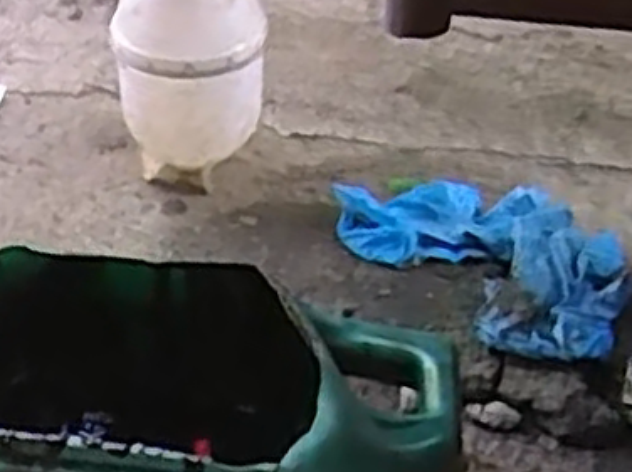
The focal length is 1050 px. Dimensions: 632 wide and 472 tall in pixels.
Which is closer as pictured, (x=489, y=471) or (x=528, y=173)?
(x=489, y=471)

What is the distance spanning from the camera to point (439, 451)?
53.7 cm

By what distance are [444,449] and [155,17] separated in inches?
14.10

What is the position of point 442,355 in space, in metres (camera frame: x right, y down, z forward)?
(0.070, 0.066, 0.609)

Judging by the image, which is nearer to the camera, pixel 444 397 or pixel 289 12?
pixel 444 397

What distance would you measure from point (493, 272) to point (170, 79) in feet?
0.855

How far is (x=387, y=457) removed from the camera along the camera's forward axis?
511 mm

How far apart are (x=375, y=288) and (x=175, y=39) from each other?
221 mm

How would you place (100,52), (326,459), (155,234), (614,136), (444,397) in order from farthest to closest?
(100,52)
(614,136)
(155,234)
(444,397)
(326,459)

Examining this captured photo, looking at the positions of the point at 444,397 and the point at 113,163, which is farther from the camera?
the point at 113,163

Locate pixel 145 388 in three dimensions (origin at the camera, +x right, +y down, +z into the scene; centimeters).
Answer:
(-10.6, 9.4, 65.7)

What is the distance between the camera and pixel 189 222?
0.791 meters

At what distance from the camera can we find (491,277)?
0.724 meters

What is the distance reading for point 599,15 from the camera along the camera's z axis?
2.084 ft

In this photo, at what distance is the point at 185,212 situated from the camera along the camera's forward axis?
79.9 cm

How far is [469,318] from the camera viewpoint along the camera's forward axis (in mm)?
701

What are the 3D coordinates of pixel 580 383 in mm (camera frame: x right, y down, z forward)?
(160, 89, 677)

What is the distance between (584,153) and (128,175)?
35.9cm

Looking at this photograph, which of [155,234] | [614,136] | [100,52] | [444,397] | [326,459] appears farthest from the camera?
[100,52]

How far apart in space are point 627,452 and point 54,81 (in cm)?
56.0

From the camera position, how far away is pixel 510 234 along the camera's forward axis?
76.2cm

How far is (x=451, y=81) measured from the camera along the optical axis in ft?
3.026

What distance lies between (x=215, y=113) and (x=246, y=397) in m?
0.218
